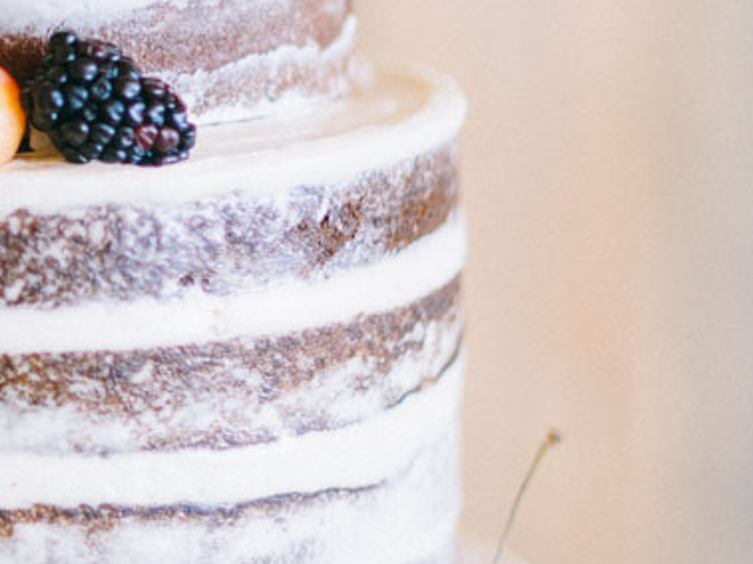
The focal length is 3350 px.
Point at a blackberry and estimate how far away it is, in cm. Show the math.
Location: (106, 104)
Edges: (34, 72), (188, 148)
Apparent span = sqrt((188 - 34)^2 + (148 - 72)^2) = 172 px
Actual span ≈ 3.7 cm
Depth = focal length * actual span / apparent span = 3350 * 3.7 / 172 = 72.1 cm
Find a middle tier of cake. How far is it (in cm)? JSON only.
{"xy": [20, 421], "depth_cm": 73.0}
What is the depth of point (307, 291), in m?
0.75
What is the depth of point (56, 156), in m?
0.74
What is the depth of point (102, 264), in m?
0.73
